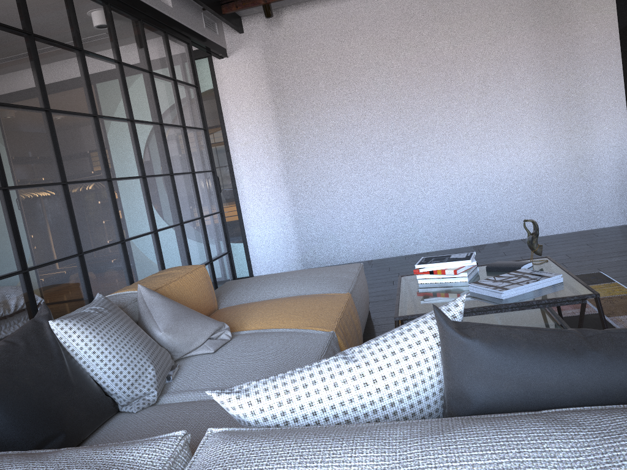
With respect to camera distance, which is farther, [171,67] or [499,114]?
[499,114]

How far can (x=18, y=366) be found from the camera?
145 cm

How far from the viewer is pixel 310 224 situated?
19.2 ft

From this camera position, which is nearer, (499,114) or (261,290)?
(261,290)

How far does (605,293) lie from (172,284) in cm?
253

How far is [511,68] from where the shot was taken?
5.28 metres

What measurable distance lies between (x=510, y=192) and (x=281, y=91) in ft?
8.40

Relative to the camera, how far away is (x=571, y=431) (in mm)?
679

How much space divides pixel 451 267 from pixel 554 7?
151 inches

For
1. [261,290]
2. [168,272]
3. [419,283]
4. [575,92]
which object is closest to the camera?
[419,283]

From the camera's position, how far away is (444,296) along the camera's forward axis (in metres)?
2.33

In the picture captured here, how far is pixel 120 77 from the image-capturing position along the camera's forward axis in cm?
353

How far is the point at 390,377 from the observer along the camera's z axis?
35.7 inches

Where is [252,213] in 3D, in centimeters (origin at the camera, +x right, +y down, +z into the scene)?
(-67, -27, 596)

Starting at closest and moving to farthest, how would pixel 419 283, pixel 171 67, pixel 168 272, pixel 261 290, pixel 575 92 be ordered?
pixel 419 283 < pixel 168 272 < pixel 261 290 < pixel 171 67 < pixel 575 92

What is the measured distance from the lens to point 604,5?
5055 mm

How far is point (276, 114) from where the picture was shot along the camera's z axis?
5.74 meters

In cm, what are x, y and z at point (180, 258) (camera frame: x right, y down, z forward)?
(-98, 15, 400)

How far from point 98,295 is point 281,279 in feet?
4.81

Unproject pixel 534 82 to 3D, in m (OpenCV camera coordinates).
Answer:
(2.14, -1.51, 5.26)

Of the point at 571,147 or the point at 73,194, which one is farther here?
the point at 571,147

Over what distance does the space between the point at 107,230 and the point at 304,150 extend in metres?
2.98

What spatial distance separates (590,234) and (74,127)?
4538 millimetres
